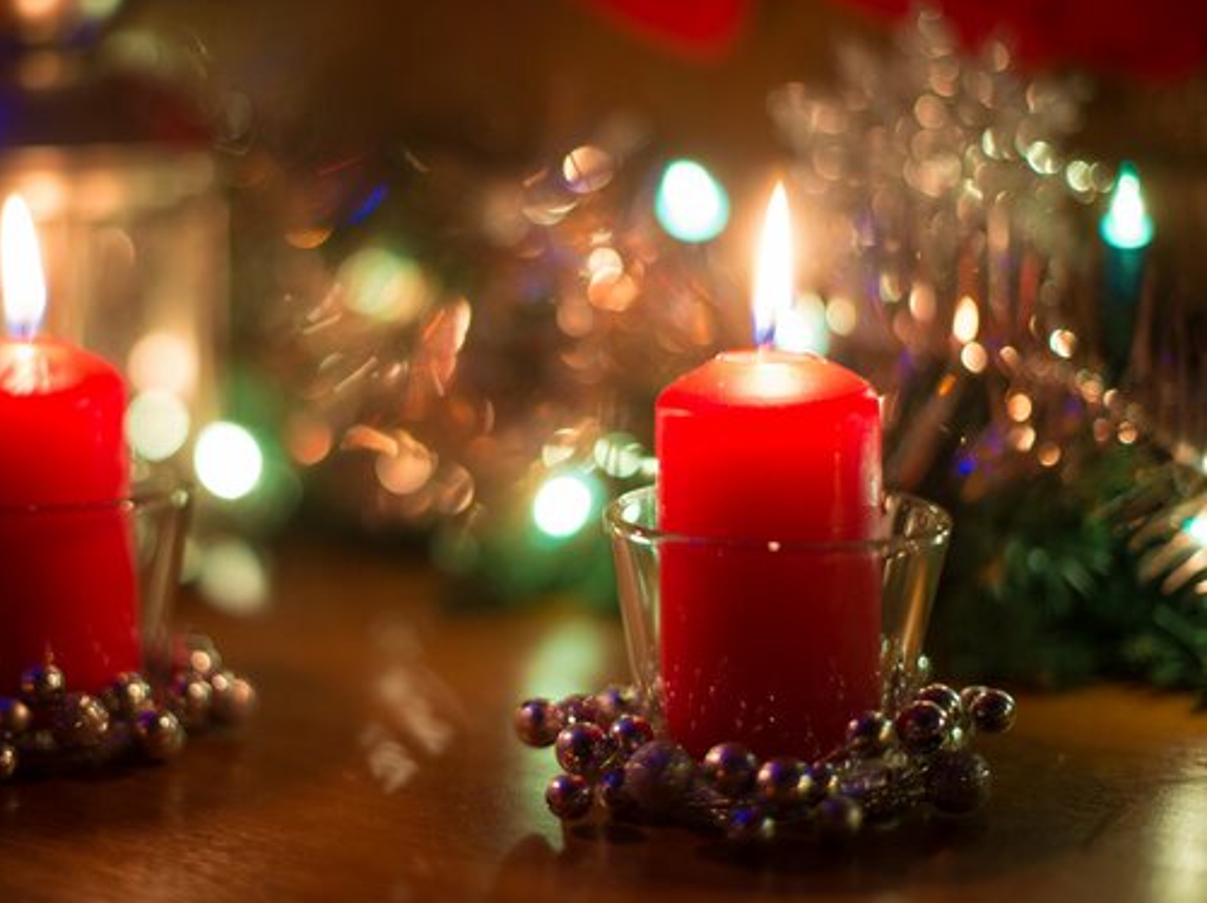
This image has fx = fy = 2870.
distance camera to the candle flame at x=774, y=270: 61.3 cm
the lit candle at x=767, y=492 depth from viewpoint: 59.2 cm
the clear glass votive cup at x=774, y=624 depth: 59.5 cm
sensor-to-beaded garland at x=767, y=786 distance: 58.1 cm
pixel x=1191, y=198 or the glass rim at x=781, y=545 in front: The glass rim at x=781, y=545
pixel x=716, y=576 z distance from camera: 59.7 cm
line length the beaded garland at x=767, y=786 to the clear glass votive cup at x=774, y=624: 3.5 cm
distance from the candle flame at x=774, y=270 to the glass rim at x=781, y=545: 6.2 cm
